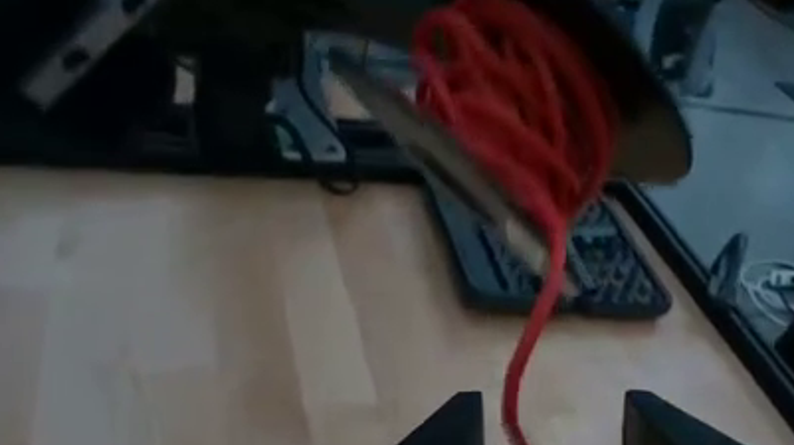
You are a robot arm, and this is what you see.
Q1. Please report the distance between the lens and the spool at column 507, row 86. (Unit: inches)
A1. 5.2

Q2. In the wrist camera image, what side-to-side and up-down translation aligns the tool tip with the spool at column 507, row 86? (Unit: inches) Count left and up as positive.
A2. 0.3, 2.0

